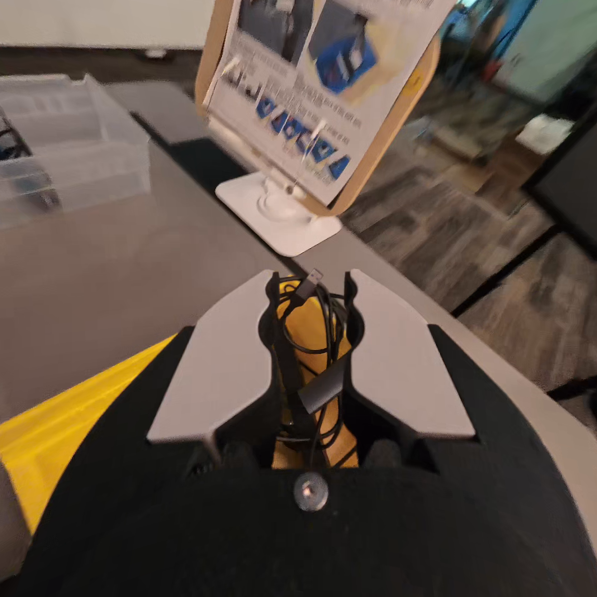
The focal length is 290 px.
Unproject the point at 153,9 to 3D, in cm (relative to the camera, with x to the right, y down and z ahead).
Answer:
(-117.5, -235.0, 236.6)

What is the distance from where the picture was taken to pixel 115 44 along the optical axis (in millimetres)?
2363

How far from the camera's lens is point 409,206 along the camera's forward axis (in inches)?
81.38

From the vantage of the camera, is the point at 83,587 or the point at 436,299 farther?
the point at 436,299

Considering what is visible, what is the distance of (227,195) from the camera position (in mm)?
568

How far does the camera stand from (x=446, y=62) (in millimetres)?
4239

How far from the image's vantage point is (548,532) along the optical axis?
1.86 inches

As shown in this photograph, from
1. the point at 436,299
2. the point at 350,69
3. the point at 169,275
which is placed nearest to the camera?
the point at 350,69

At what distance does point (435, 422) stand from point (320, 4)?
45.2 cm

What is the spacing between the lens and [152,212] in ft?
1.668

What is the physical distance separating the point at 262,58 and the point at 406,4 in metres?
0.194

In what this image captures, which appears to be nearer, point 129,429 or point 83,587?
point 83,587

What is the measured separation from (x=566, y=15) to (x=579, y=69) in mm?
840

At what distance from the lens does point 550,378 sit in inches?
55.11

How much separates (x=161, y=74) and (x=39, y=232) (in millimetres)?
2731

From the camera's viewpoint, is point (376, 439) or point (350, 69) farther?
point (350, 69)

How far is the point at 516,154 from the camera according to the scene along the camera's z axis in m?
2.551

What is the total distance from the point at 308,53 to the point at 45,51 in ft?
9.818

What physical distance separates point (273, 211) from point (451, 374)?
0.529 m

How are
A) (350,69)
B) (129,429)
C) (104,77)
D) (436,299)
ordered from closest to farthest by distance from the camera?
(129,429) → (350,69) → (436,299) → (104,77)

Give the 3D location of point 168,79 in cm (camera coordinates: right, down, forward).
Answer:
(-105.3, -178.5, 237.6)

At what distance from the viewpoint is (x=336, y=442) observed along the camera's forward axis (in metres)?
0.354

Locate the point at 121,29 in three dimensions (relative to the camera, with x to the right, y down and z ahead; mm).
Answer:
(-1398, -2130, 2327)
